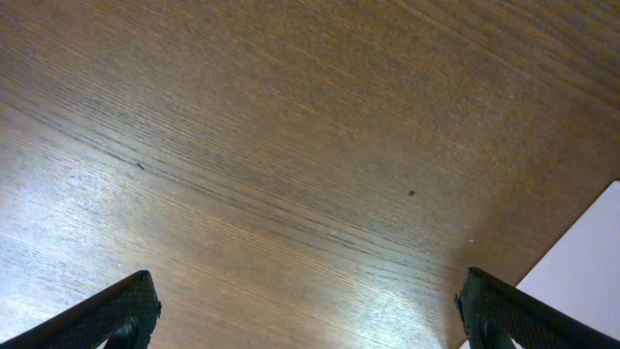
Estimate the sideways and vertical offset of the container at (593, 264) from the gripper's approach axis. You'd move 20.5 centimeters to the right and 8.5 centimeters down.
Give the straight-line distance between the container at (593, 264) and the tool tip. I'd put it at 24.6 centimeters.
